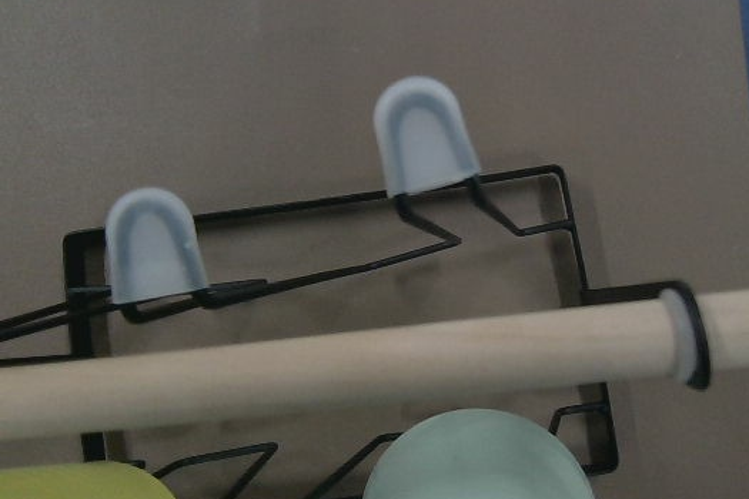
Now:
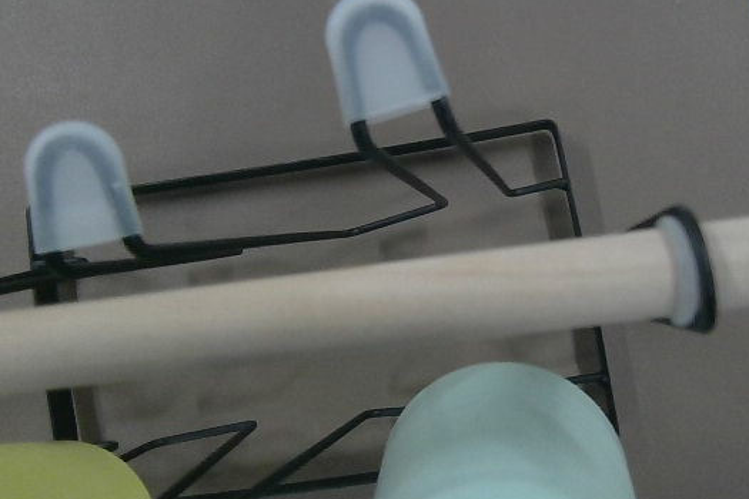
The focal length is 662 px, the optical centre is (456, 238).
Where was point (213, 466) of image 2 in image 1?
[234, 486]
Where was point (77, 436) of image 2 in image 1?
[105, 455]
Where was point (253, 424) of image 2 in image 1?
[274, 445]
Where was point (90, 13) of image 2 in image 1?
[125, 55]
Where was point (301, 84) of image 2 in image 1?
[324, 126]
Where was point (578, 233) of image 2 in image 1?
[582, 272]
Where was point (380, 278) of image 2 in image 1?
[425, 338]
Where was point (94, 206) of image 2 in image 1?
[168, 263]
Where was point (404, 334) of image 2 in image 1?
[446, 386]
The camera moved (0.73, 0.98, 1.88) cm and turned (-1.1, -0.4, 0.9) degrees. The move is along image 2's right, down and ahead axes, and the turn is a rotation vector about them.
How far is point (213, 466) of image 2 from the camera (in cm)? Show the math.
Same point in image 1: (234, 486)
Lens distortion: small
Corrected for the turn = (234, 486) rotated by (1.1, 0.4, -0.9) degrees = (244, 474)
Disparity in x = 244 - 213 = 31 px
Pixels from centre = 244 - 456 = -212 px
Depth = (focal length × move right - pixels from centre × move ahead) / disparity = (662 × 0.73 - (-212) × 1.88) / 31 = (483.26 - (-398.56)) / 31 = 881.82 / 31 = 28.4 cm
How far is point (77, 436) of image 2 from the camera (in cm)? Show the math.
Same point in image 1: (105, 455)
Lens distortion: small
Corrected for the turn = (105, 455) rotated by (1.1, 0.4, -0.9) degrees = (116, 446)
Disparity in x = 116 - 77 = 39 px
Pixels from centre = 116 - 456 = -340 px
Depth = (focal length × move right - pixels from centre × move ahead) / disparity = (662 × 0.73 - (-340) × 1.88) / 39 = (483.26 - (-639.2)) / 39 = 1122.46 / 39 = 28.8 cm
